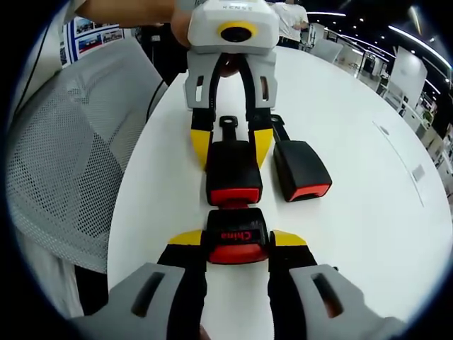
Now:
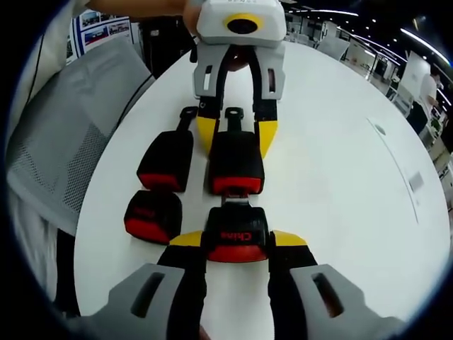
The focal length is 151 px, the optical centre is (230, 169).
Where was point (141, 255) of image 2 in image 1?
[222, 282]
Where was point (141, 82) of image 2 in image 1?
[154, 88]
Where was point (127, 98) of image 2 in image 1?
[141, 104]
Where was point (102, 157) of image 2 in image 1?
[127, 171]
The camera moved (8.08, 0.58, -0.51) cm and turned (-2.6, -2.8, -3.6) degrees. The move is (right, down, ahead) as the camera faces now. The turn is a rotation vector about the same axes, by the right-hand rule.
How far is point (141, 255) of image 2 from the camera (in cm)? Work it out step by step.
In image 1: (222, 282)
Lens distortion: too large to triangulate
Depth by eye ≈ 11.1 cm
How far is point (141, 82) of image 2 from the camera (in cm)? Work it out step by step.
In image 1: (154, 88)
Lens distortion: too large to triangulate
Depth by eye ≈ 30.9 cm
